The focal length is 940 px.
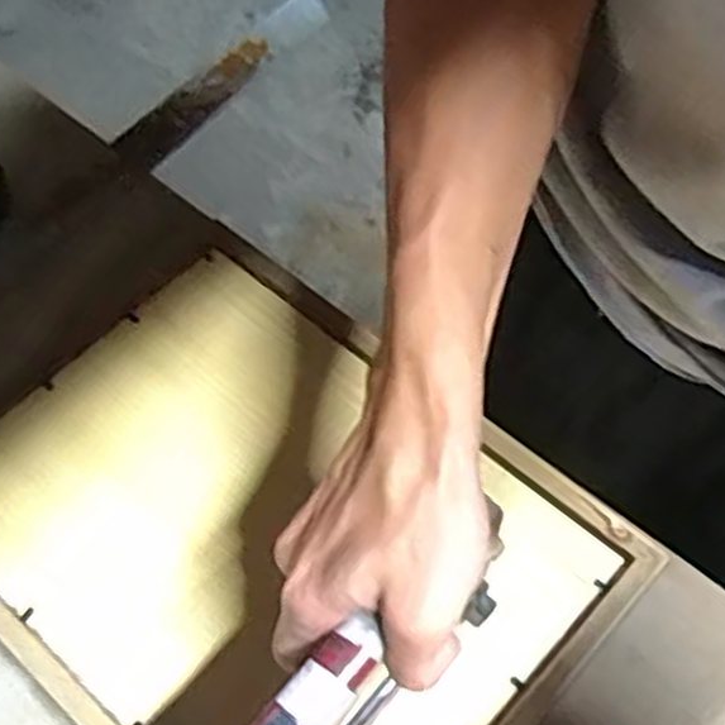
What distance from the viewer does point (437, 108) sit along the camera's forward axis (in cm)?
32.8

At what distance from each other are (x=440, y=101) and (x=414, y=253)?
0.053 metres

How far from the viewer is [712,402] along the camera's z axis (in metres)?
0.452

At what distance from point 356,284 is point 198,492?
1088mm

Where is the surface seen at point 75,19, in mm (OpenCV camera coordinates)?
(-612, -728, 2029)

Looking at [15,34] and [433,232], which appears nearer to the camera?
[433,232]

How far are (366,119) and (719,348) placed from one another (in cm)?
143.1

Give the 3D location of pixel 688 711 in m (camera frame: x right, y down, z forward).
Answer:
(0.162, 0.173, 0.459)

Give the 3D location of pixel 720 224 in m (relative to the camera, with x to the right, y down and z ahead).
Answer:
(0.127, -0.049, 0.341)

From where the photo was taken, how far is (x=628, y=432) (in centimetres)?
49.3

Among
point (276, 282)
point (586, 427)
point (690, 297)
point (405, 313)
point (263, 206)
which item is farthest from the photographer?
point (263, 206)

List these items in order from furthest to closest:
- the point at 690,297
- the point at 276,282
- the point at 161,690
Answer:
the point at 276,282, the point at 161,690, the point at 690,297

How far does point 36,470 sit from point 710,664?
1.207 ft

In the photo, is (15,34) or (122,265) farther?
(15,34)

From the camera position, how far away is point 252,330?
549 millimetres

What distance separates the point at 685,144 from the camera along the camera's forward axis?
339mm

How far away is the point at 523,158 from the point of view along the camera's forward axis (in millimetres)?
334

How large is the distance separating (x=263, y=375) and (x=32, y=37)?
1.722m

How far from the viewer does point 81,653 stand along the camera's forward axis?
44.8 centimetres

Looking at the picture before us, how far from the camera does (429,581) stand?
0.990 feet

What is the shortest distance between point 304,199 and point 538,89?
4.473 ft

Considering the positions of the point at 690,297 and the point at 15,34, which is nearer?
the point at 690,297

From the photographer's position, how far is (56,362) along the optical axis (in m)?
0.555
